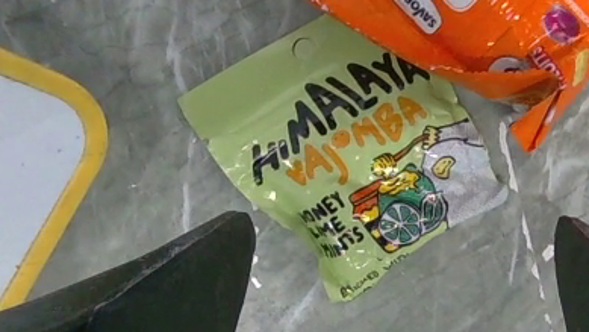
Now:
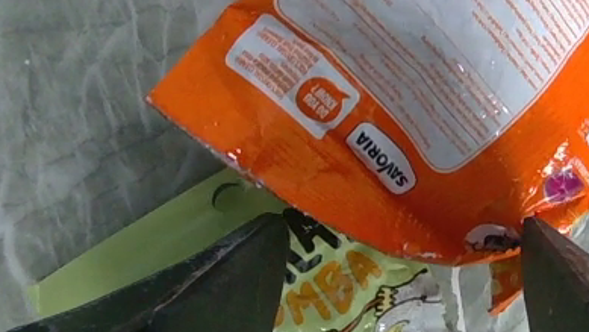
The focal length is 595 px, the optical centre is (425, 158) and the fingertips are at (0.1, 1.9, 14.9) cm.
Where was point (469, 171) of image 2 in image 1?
[479, 8]
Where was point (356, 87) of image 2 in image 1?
out of view
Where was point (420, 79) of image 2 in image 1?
out of view
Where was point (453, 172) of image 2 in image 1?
[467, 9]
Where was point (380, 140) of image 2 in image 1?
out of view
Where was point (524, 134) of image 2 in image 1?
out of view
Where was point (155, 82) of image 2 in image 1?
out of view
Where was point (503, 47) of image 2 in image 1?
out of view
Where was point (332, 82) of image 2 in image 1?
out of view
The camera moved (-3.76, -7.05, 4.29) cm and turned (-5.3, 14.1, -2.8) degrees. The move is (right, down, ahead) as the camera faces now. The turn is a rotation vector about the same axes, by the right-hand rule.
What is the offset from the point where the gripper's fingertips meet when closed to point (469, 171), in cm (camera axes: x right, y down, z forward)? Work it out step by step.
Same point in image 1: (479, 8)
Lens distortion: small
Corrected for the turn = (479, 8) rotated by (5.3, -14.1, 2.8) degrees = (340, -54)
Shift in y = -54 − 171 = -225 px
Pixels from centre = -54 − 158 = -212 px
Depth = (focal length × move down − pixels from centre × move ahead) ÷ shift = (595 × (-7.05) − (-212) × 4.29) ÷ (-225) = (-4194.75 − (-909.48)) ÷ (-225) = -3285.27 ÷ (-225) = 14.6 cm
Right of the camera = (x − centre x) × depth ÷ focal length = (469 − 425) × 14.6 ÷ 595 = 1.1 cm
Down from the camera = (y − centre y) × depth ÷ focal length = (171 − 158) × 14.6 ÷ 595 = 0.3 cm
Offset = (right, down, depth) − fingertips = (1.1, 0.3, 14.6) − (0.1, 1.9, 14.9) = (1.0, -1.6, -0.3) cm
Between the fingers? maybe
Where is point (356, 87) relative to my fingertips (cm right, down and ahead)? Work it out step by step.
Same point in image 1: out of view, so can't triangulate
Depth by eye ≈ 13.2 cm
Right of the camera = (x − centre x) × depth ÷ focal length = (356 − 425) × 13.2 ÷ 595 = -1.5 cm
Down from the camera = (y − centre y) × depth ÷ focal length = (87 − 158) × 13.2 ÷ 595 = -1.6 cm
Offset = (right, down, depth) − fingertips = (-1.5, -1.6, 13.2) − (0.1, 1.9, 14.9) = (-1.6, -3.5, -1.7) cm
Between the fingers? no
